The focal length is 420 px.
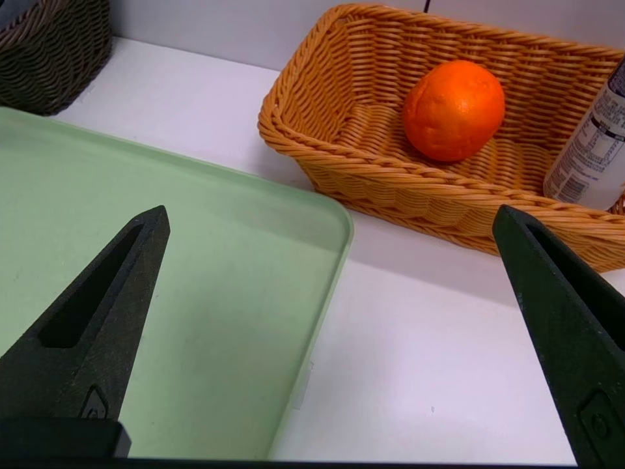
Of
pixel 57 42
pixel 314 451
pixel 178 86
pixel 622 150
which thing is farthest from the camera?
pixel 178 86

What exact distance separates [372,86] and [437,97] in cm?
10.2

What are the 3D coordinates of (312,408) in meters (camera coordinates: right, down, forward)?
(-0.001, 0.104, 0.253)

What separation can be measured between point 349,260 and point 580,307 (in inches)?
9.24

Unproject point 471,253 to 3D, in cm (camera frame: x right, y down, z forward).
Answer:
(12.0, 1.4, 32.6)

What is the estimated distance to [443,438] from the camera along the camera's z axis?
0.808ft

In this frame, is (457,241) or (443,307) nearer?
(443,307)

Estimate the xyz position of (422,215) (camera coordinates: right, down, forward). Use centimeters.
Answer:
(8.0, -1.4, 31.6)

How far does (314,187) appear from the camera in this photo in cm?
34.4

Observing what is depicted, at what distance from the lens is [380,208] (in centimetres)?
32.6

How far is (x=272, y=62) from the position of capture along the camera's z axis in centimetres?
45.4

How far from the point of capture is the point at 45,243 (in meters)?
0.31

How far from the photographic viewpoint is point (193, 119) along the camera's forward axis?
40.7cm

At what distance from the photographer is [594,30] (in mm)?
340

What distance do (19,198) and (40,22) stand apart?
14.3cm

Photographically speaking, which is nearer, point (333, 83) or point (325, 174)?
point (325, 174)

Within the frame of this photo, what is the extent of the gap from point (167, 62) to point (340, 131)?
0.23 metres

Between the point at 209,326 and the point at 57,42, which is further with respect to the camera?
the point at 57,42

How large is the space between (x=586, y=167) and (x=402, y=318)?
16.2 cm

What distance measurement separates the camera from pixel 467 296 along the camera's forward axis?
0.30 metres

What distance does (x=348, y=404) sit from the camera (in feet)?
0.84

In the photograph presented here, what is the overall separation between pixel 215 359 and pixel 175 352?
0.03m

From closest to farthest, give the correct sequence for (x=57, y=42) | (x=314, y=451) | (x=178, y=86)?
(x=314, y=451), (x=57, y=42), (x=178, y=86)
